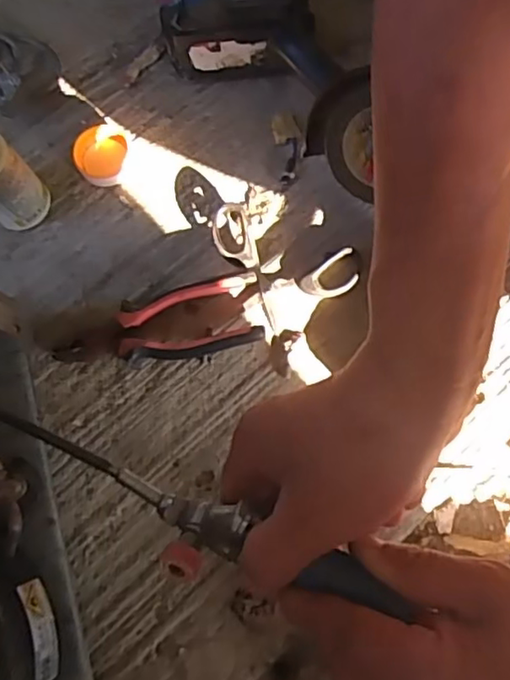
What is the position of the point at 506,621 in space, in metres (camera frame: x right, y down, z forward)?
(0.104, 0.115, 0.257)

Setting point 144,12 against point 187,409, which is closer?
point 187,409

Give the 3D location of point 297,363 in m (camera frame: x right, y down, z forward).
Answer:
(0.033, 0.017, 0.470)

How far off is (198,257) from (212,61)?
167mm

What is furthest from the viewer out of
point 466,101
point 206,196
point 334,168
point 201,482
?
point 206,196

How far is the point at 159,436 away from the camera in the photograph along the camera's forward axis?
46.2 centimetres

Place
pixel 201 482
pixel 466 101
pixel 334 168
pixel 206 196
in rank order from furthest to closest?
1. pixel 206 196
2. pixel 201 482
3. pixel 334 168
4. pixel 466 101

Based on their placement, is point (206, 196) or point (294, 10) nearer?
point (294, 10)

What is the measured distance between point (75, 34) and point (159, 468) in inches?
15.58

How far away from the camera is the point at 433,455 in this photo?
249 mm

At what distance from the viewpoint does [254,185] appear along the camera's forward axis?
504mm

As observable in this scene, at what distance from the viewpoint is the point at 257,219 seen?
493mm

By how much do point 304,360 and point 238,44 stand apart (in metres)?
0.264

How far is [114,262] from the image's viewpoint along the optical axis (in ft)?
1.625

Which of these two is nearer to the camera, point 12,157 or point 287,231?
point 12,157

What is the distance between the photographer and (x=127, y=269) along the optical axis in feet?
1.619

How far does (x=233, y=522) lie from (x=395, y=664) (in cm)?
9.0

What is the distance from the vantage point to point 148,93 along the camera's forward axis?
20.74 inches

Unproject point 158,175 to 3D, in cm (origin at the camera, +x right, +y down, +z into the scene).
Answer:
(-8.3, -14.1, 50.7)

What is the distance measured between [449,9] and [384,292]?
115mm

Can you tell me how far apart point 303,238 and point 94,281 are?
17.3cm

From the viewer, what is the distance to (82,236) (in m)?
0.499

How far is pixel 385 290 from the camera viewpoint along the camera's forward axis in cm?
24.8
